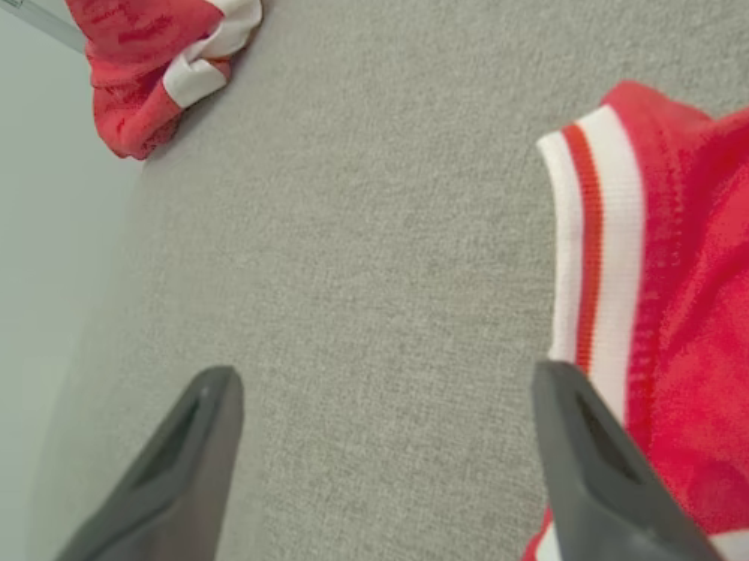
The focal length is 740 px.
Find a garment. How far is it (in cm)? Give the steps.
Pixel: (168, 12)
Edges: (86, 50), (261, 8)
Span in pixels = sqrt((261 - 86)^2 + (50 - 8)^2) = 180 px
True span ≈ 10.0 cm
Depth = focal length * true span / span in pixels = 740 * 10.0 / 180 = 41.1 cm
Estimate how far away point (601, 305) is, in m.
0.133
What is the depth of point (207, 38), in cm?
41.1
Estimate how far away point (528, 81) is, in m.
0.221
